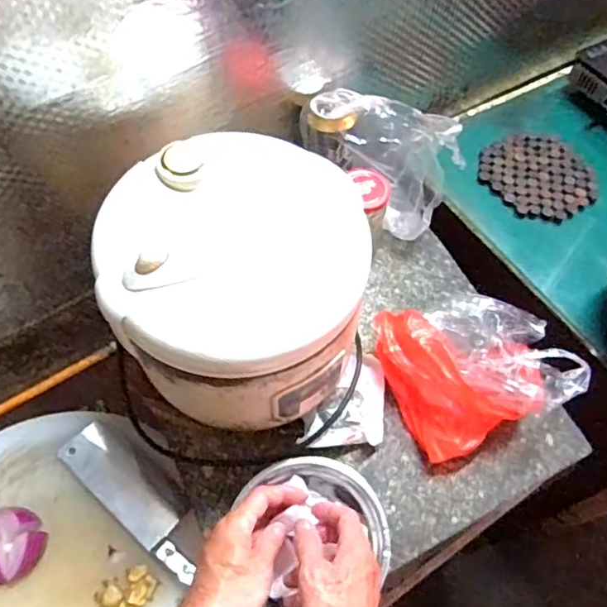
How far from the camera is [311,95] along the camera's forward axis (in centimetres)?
71.6

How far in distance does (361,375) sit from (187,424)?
21.2 cm

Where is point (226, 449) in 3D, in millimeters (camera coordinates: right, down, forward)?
(-88, 167, 642)

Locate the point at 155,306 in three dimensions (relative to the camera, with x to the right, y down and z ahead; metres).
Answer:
(-0.125, 0.002, 0.474)

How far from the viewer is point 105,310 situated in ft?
1.59

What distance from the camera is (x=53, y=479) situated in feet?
2.26

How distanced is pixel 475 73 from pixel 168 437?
2.399 ft

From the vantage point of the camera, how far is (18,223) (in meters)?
0.60

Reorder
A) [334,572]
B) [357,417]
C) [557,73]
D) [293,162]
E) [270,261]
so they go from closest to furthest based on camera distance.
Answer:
[334,572]
[270,261]
[293,162]
[357,417]
[557,73]

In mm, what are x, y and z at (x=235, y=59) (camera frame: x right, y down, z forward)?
(-73, -264, 604)

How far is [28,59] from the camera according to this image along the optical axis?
1.593ft

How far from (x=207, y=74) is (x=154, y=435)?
0.40m

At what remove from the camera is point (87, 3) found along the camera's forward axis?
47.6 centimetres

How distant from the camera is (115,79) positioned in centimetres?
54.6

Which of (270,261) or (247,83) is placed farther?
(247,83)

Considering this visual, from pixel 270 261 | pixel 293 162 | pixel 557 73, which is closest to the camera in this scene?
pixel 270 261

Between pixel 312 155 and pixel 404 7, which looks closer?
pixel 312 155

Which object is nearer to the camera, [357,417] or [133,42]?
[133,42]

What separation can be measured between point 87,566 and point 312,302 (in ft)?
1.38

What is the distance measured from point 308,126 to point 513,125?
42.4 centimetres

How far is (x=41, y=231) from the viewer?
63.0 cm

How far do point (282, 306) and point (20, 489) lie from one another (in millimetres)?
432

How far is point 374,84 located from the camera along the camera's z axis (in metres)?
0.77
